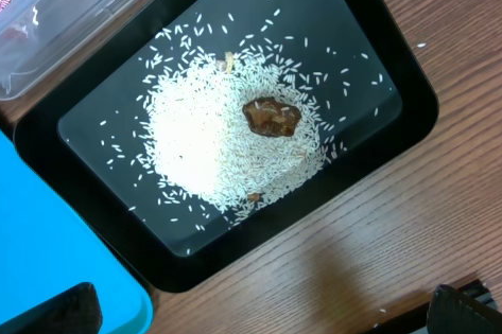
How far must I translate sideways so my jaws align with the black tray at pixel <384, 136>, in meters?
0.10 meters to the right
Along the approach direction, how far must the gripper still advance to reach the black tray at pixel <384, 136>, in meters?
Roughly 0.20 meters
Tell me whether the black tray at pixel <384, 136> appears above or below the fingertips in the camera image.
Above
